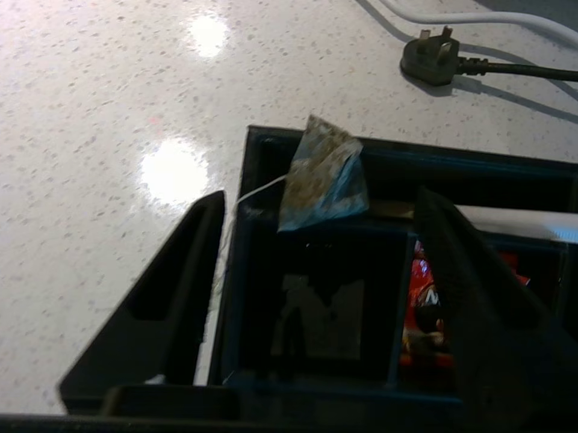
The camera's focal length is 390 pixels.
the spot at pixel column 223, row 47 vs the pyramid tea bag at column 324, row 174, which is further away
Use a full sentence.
From the camera's viewpoint, the farther of the spot at pixel column 223, row 47 and the pyramid tea bag at column 324, row 174 is the spot at pixel column 223, row 47.
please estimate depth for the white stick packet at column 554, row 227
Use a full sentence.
The camera is separated from the white stick packet at column 554, row 227 by 0.184 metres.
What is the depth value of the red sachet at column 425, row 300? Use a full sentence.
The z-distance from the camera to the red sachet at column 425, row 300 is 0.212 metres.
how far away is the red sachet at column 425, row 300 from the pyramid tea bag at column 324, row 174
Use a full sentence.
The distance separating the pyramid tea bag at column 324, row 174 and the red sachet at column 425, row 300 is roughly 0.103 metres.
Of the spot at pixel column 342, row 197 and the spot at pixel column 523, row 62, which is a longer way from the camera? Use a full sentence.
Of the spot at pixel column 342, row 197 and the spot at pixel column 523, row 62, the more distant from the viewpoint is the spot at pixel column 523, row 62.
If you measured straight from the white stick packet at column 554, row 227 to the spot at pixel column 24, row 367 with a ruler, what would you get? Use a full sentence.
The spot at pixel column 24, row 367 lies at a distance from the white stick packet at column 554, row 227 of about 0.305 metres.
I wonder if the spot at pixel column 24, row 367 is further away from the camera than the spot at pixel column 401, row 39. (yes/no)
no
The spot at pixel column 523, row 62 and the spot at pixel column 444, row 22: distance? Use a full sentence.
The distance from the spot at pixel column 523, row 62 to the spot at pixel column 444, row 22 is 0.076 metres.
